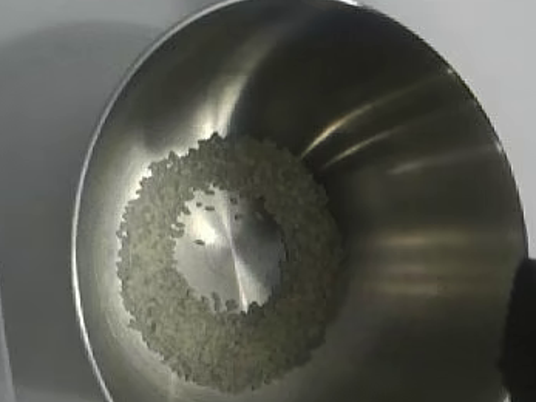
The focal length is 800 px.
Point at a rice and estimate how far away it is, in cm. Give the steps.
Pixel: (229, 350)
Edges: (191, 149), (268, 381)
Span in the image = √((268 − 191)² + (381 − 149)²) = 244 px
Actual span ≈ 11.9 cm
Depth = focal length × actual span / span in the image = 800 × 11.9 / 244 = 39.0 cm
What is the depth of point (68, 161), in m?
0.372
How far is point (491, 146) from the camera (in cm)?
35.7
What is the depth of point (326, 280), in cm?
40.5
